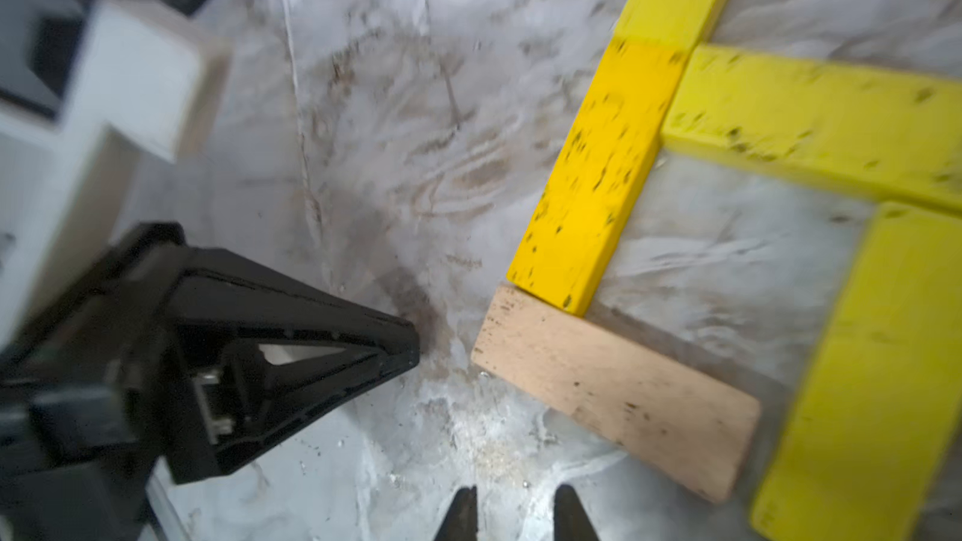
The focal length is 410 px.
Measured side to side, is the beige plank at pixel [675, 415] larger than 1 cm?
yep
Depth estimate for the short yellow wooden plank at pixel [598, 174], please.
13.9 cm
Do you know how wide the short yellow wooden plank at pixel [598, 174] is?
3.1 cm
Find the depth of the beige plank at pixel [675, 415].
12.0 cm
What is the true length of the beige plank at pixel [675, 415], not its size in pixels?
8.9 cm
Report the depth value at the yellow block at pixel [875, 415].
10.2 cm
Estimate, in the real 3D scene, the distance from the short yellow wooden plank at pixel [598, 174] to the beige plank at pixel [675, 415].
7.6 cm
